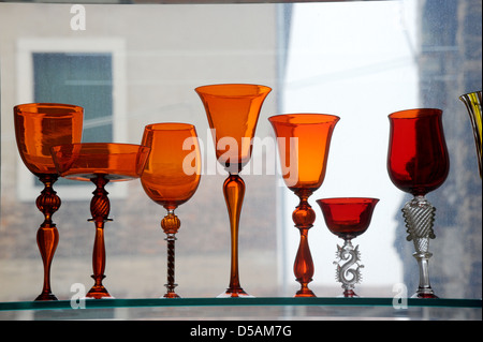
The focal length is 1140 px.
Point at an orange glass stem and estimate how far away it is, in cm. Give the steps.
Location: (47, 231)
Opposite edges: (46, 299), (48, 174)
Size in pixels = √((48 − 46)² + (299 − 174)²) = 125 px
Physical size ≈ 14.8 cm
Depth = focal length × physical size ÷ size in pixels = 1140 × 14.8 ÷ 125 = 135.0 cm
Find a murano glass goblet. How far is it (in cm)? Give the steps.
Location: (234, 150)
Opposite edges: (232, 84), (234, 296)
Size in pixels = √((234 − 232)² + (296 − 84)²) = 212 px
Physical size ≈ 24.3 cm
Depth = focal length × physical size ÷ size in pixels = 1140 × 24.3 ÷ 212 = 130.7 cm
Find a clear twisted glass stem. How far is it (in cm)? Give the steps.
Location: (421, 239)
Opposite edges: (418, 196), (425, 297)
Size in pixels = √((425 − 418)² + (297 − 196)²) = 101 px
Physical size ≈ 11.6 cm
Depth = focal length × physical size ÷ size in pixels = 1140 × 11.6 ÷ 101 = 130.9 cm
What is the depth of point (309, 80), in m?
1.649
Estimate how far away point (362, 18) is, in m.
1.643
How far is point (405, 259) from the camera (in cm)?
157.7
